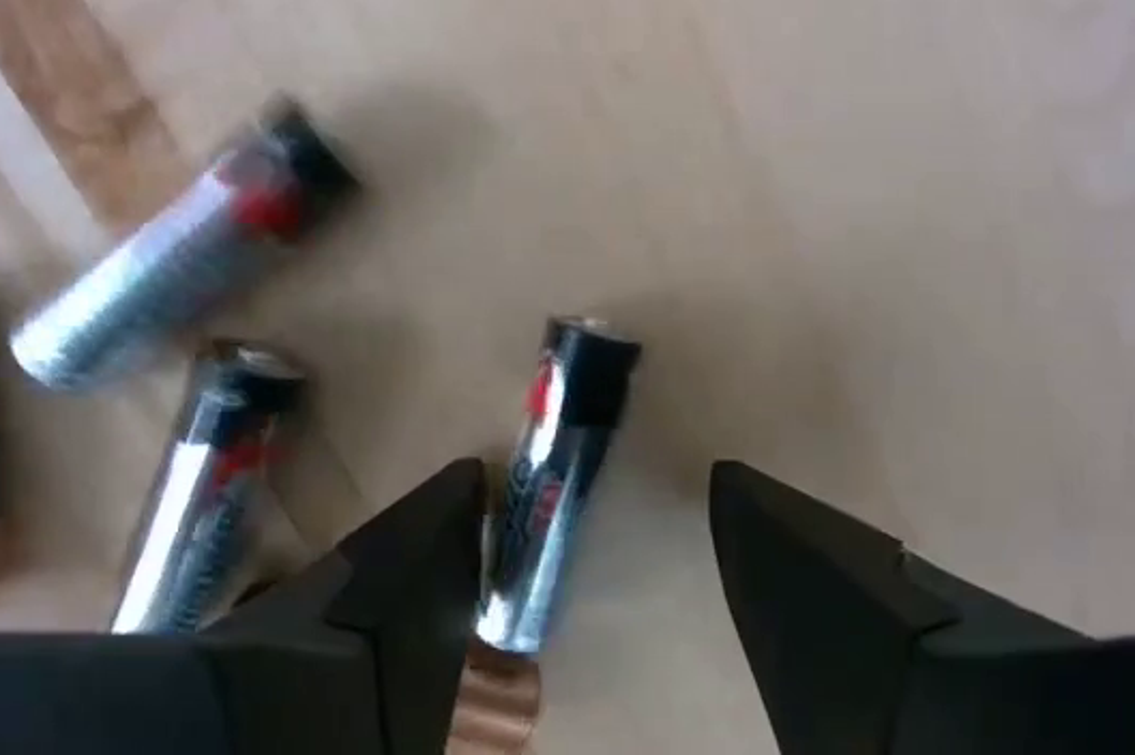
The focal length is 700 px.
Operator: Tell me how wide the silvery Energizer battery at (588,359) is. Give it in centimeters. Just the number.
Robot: 1.2
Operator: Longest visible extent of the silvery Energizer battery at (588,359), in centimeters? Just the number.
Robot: 5.4
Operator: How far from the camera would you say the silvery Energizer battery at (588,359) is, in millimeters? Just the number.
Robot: 99
